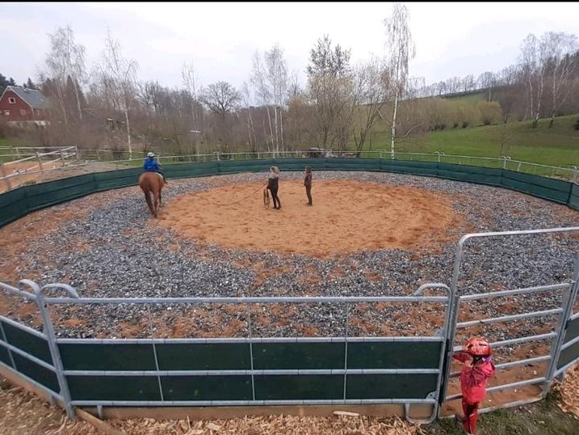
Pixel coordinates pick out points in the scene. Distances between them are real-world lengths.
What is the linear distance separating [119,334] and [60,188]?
11226 mm

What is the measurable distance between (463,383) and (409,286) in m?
3.33

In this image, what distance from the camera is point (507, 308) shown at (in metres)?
5.95

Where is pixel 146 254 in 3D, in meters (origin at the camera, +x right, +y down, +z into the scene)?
(-3.66, 0.95, 8.90)

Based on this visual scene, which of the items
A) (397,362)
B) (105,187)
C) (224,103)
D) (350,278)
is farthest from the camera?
(224,103)

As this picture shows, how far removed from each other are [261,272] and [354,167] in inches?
623

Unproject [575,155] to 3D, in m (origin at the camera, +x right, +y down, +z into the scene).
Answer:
(27.17, -5.87, 30.17)

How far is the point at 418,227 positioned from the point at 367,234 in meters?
1.87

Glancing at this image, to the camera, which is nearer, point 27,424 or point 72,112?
point 27,424

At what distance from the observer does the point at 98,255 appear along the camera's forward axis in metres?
8.89

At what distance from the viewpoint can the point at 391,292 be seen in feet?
21.9

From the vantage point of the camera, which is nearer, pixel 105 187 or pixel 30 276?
pixel 30 276

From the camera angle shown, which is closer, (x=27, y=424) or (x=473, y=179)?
(x=27, y=424)

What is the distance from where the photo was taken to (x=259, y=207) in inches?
538

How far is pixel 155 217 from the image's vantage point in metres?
12.3

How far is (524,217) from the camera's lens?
11462 millimetres

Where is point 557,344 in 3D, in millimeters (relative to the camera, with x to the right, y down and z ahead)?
(3469, 1642, 4122)

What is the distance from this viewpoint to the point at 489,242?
9.02 metres

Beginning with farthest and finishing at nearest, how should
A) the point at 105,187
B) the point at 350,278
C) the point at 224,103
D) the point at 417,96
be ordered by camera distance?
1. the point at 224,103
2. the point at 417,96
3. the point at 105,187
4. the point at 350,278

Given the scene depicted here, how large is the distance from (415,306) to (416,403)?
2301 millimetres

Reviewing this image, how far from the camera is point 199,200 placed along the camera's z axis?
14964 millimetres

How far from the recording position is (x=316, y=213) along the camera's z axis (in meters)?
12.6

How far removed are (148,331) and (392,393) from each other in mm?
4002
